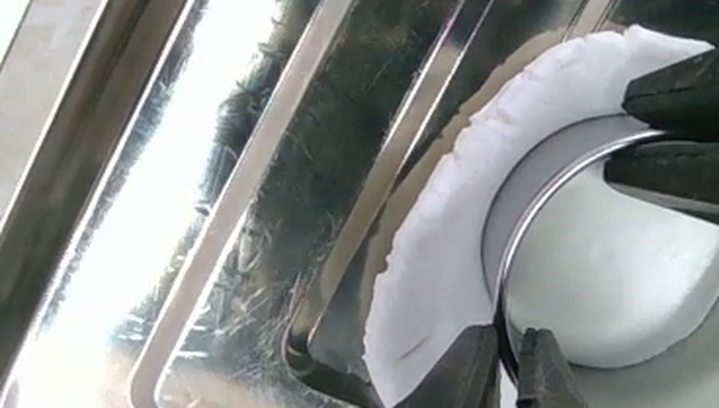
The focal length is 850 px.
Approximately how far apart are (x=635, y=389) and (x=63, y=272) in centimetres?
11.6

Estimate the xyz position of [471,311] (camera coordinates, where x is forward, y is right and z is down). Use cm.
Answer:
(16.6, 2.2, 2.1)

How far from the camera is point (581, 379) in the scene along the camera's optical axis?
17.5 centimetres

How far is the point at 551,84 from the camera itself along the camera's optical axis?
0.518 feet

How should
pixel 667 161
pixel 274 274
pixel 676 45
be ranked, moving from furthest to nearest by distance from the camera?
pixel 274 274 > pixel 676 45 > pixel 667 161

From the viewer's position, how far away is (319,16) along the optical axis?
0.537 ft

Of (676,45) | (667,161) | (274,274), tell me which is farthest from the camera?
(274,274)

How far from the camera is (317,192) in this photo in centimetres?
17.2

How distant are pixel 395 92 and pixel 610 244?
53mm

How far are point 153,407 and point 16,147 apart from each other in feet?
0.187

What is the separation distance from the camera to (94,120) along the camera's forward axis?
168 millimetres

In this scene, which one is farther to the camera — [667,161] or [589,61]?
[589,61]

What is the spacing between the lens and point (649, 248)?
169 mm

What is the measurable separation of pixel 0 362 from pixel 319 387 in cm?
6.1

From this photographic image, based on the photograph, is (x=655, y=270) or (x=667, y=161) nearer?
(x=667, y=161)

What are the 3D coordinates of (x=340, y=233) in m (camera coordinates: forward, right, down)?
(0.174, -0.003, 0.006)

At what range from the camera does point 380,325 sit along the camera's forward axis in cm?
16.9

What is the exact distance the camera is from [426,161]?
0.168m

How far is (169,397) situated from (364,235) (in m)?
0.052

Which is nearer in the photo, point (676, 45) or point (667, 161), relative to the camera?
point (667, 161)

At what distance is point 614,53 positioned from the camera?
0.507 ft

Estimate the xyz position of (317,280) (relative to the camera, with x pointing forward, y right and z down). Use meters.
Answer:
(0.177, -0.008, 0.016)

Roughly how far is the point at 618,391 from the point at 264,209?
0.082 metres
